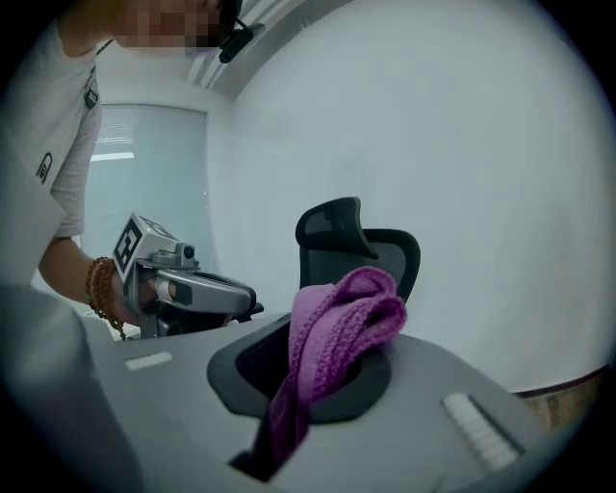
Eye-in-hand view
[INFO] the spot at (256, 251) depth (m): 1.287
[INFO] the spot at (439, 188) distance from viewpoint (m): 0.458
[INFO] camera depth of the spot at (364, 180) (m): 0.640
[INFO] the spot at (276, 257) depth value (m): 1.111
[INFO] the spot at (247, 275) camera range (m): 1.446
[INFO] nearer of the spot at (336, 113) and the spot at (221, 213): spot at (336, 113)
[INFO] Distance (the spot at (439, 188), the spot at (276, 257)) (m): 1.080
